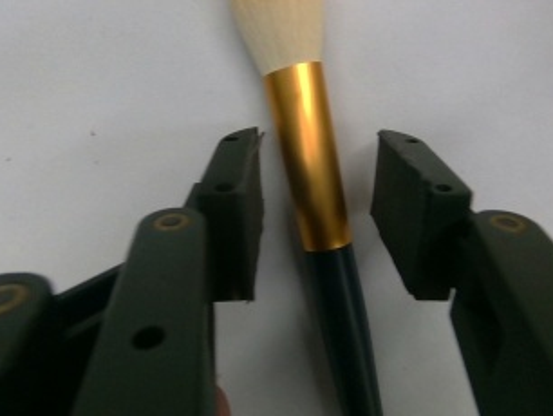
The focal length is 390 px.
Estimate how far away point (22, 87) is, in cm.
10.2
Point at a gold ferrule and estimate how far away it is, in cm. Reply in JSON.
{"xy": [295, 85], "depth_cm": 9.7}
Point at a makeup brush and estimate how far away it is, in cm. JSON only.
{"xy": [275, 6], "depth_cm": 9.5}
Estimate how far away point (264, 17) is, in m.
0.096
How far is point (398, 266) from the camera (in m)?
0.084
